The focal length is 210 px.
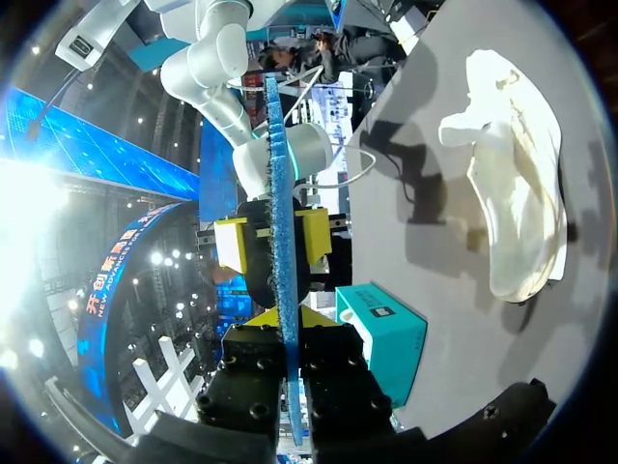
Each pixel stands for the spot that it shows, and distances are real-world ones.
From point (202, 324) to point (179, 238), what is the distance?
2801mm

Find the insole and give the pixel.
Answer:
[280,184]

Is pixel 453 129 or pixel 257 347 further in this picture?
pixel 453 129

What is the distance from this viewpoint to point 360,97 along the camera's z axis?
2.088m

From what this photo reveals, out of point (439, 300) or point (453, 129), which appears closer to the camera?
point (453, 129)

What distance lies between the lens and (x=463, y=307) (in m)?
0.254

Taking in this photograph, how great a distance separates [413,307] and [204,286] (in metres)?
6.499

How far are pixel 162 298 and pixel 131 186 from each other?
2.909 metres

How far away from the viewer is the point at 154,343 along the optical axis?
3598 mm

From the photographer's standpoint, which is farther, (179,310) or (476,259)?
(179,310)

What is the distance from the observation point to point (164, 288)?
4283 mm

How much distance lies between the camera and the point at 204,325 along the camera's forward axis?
5497 mm

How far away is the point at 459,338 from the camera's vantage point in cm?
25.0

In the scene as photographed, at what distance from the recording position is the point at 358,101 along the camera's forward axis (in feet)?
7.111

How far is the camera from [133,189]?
3455 mm

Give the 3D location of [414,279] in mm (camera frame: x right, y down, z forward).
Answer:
(270, 116, 431)

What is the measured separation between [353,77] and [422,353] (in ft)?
9.146

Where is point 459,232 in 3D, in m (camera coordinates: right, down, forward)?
(0.271, 0.002, 0.279)
